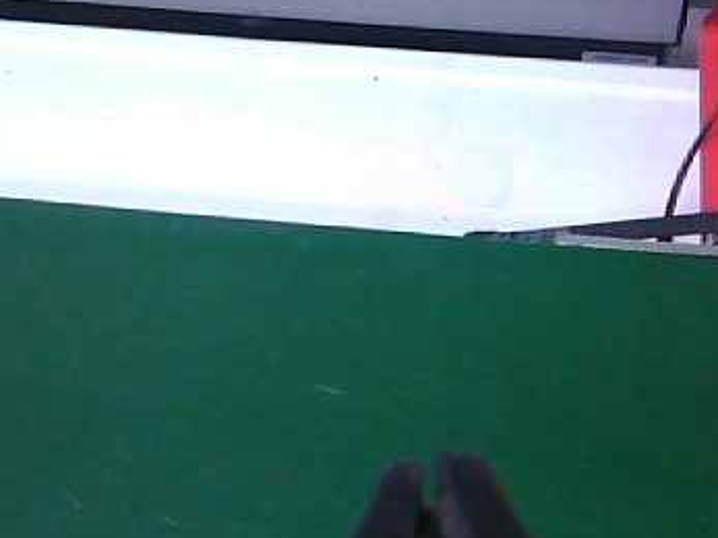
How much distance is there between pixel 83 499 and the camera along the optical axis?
1.031 ft

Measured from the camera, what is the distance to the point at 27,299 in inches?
14.30

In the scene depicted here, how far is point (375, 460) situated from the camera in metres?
0.310

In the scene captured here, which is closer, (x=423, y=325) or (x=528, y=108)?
(x=423, y=325)

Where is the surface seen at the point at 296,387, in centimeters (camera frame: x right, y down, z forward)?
(-2.0, 3.8, 32.9)

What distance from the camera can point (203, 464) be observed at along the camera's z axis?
31.6 centimetres

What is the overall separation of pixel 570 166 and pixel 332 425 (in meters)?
0.208

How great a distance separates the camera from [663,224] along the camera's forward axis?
0.359 meters

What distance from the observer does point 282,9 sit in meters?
0.546

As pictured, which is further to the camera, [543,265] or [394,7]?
[394,7]

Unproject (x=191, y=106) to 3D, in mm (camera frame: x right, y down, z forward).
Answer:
(-84, -82, 521)

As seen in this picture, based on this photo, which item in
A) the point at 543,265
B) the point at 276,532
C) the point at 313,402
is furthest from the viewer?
the point at 543,265

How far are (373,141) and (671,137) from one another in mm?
143

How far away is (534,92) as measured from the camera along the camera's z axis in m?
0.503

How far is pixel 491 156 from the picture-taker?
478 millimetres

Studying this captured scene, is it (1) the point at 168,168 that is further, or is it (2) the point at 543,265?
(1) the point at 168,168

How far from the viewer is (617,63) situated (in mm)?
513

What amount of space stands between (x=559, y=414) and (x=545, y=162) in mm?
189

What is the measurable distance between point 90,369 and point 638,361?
17.9 centimetres

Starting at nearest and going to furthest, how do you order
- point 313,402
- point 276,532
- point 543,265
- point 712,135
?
point 276,532 → point 313,402 → point 543,265 → point 712,135

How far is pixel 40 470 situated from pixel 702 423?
204mm

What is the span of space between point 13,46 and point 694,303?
1.290 feet

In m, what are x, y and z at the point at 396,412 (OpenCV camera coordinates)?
(0.012, 0.045, 0.320)
